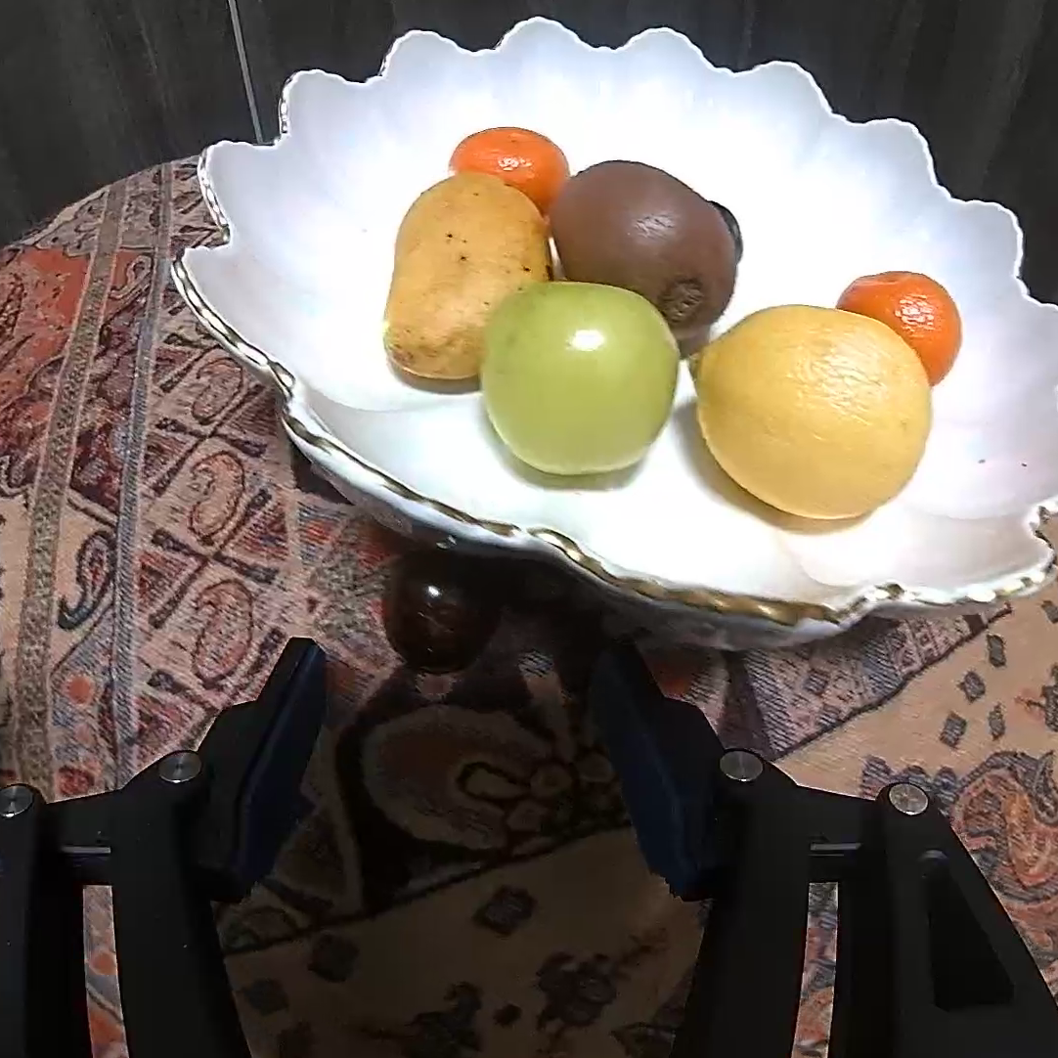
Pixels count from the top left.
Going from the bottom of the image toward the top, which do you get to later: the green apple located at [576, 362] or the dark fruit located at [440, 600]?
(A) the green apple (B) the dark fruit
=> A
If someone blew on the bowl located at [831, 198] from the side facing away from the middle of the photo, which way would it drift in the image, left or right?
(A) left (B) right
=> A
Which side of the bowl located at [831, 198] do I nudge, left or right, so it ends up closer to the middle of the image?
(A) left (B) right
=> B
